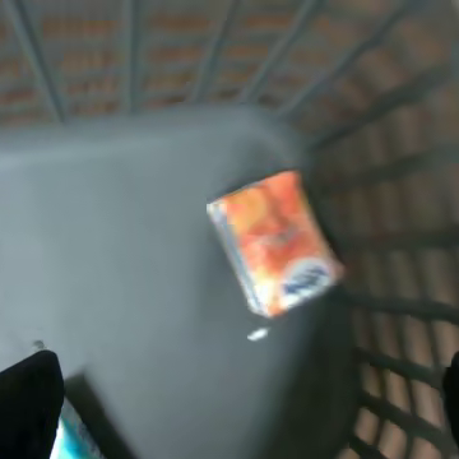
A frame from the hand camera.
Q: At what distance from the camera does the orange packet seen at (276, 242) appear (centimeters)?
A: 23.5
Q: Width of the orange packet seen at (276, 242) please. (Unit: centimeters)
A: 5.7
